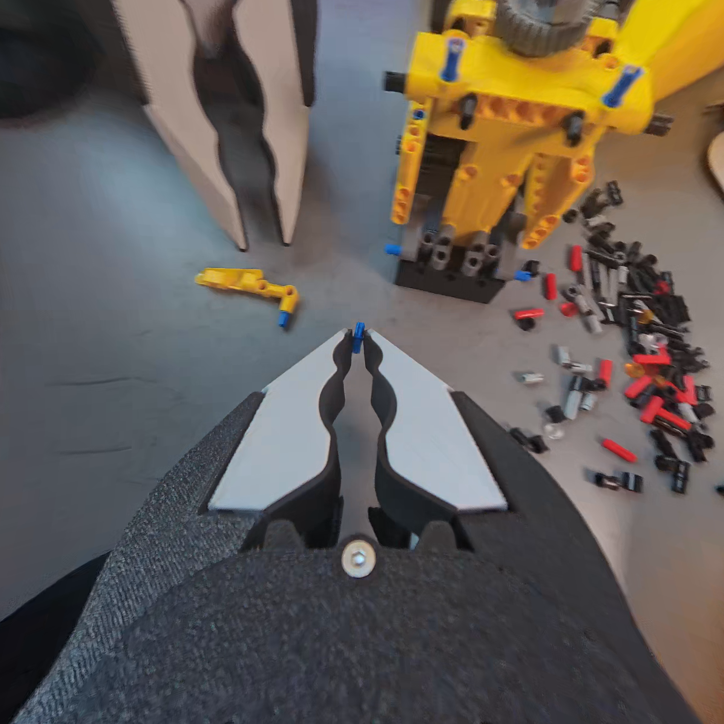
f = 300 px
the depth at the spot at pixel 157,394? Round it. 17 cm
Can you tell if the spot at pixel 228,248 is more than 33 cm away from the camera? no
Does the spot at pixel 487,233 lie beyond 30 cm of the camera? no
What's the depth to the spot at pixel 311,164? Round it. 20 cm
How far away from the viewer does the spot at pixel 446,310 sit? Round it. 18 cm
